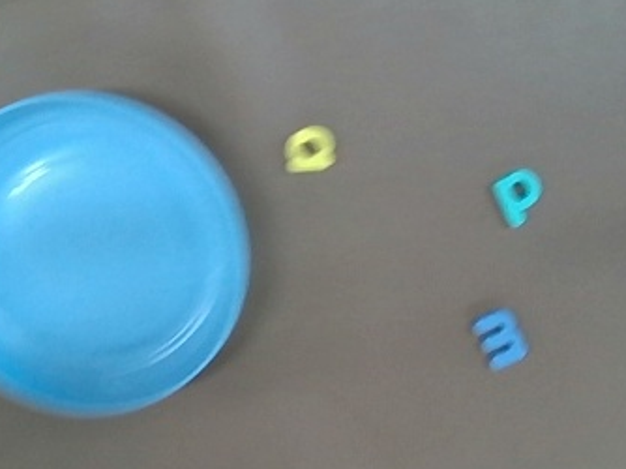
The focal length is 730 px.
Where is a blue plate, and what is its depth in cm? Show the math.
Position in the image: (81, 248)
Opposite edges: (80, 92), (80, 413)
Size in the image = 413 - 92 = 321 px
Real size ~ 20.0 cm
Distance = focal length * real size / size in the image = 730 * 20.0 / 321 = 45.5 cm
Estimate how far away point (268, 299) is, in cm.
46.5
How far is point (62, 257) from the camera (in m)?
0.455
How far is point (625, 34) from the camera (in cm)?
42.2
